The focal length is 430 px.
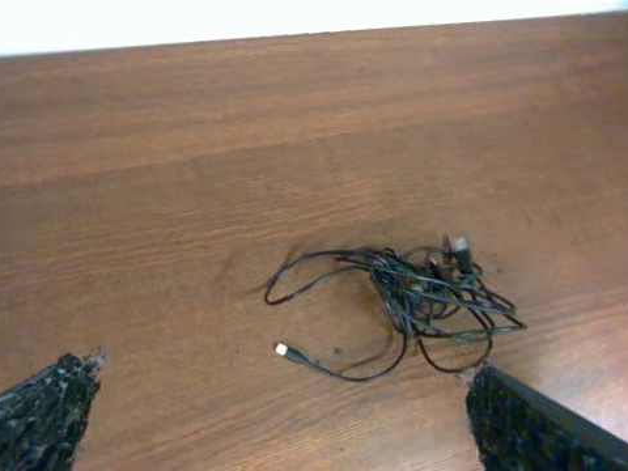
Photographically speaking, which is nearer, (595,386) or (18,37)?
(18,37)

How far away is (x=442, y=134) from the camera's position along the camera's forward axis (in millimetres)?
517

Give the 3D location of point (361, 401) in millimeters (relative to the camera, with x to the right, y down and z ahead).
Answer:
(42, 148, 381)

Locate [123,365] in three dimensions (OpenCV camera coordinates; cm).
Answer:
(-15.8, 10.8, 34.1)

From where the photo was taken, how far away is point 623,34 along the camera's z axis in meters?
0.68

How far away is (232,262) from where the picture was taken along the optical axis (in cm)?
39.5

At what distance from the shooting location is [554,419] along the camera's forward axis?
0.239ft

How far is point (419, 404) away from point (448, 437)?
3.8cm

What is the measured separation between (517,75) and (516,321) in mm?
344

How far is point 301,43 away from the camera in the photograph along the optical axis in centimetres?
51.5

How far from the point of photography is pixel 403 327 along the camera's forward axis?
409 millimetres

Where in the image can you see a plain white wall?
(261, 20)

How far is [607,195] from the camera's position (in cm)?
54.7

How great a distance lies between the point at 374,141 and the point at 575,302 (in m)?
0.28

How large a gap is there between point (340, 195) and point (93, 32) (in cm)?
30.8

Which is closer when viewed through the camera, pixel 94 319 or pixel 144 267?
pixel 94 319

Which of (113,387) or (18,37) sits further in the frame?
(18,37)

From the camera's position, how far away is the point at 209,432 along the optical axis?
0.34 meters
